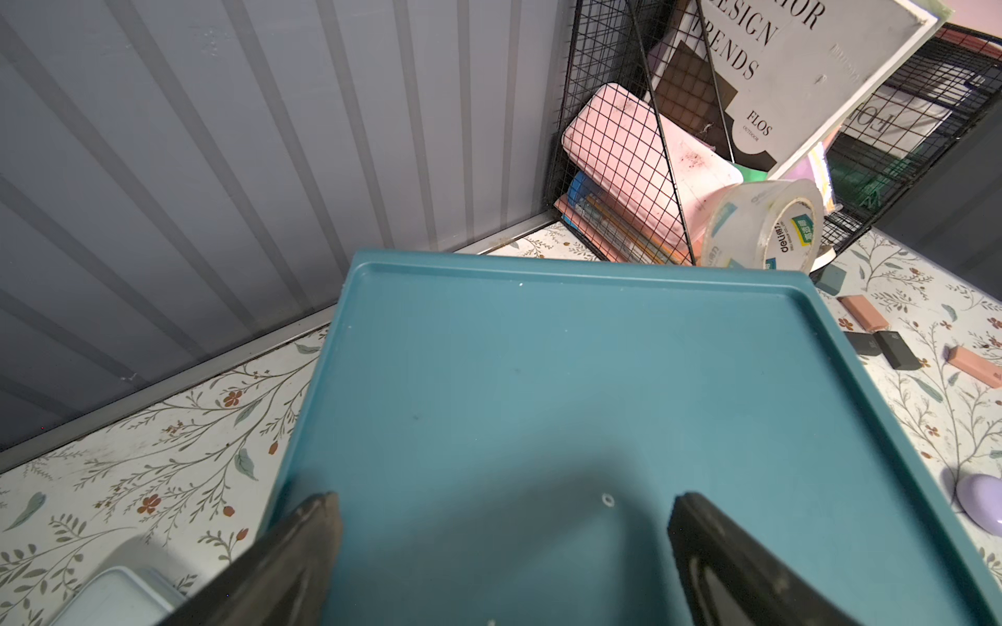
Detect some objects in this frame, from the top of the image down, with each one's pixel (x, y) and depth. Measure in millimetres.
pink pouch: [615, 139], 399 mm
clear tape roll: [768, 224], 298 mm
teal block: [830, 279], 461 mm
teal plastic tray: [506, 442], 115 mm
white plastic container: [119, 596], 236 mm

